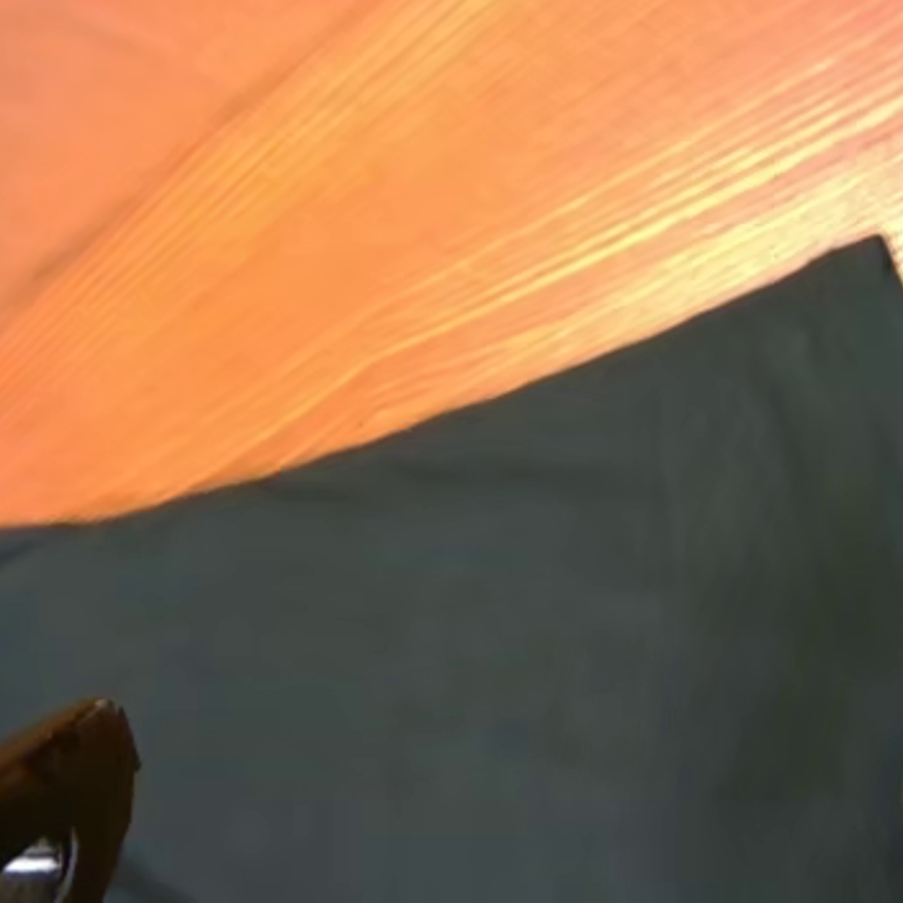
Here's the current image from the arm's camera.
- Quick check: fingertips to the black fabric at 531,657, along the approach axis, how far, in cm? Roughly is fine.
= 16
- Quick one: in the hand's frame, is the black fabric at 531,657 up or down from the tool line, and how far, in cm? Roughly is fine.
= down by 12
